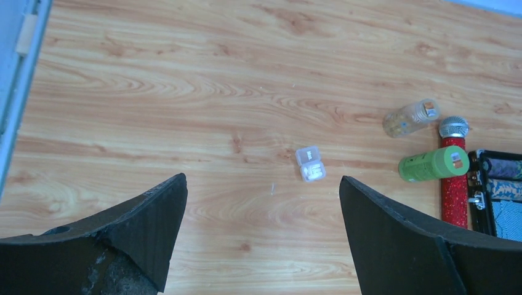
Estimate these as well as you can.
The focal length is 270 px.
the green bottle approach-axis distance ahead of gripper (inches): 7
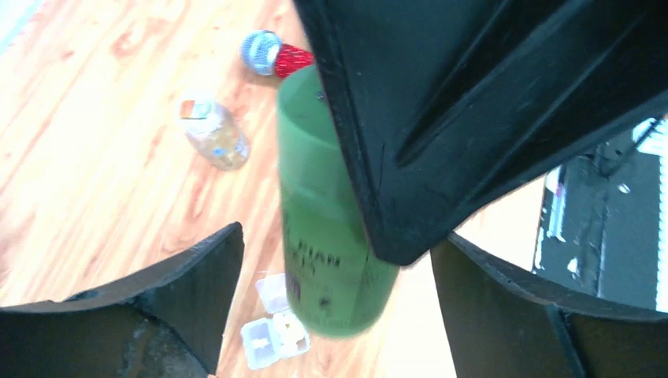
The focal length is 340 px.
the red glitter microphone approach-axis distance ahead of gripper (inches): 11
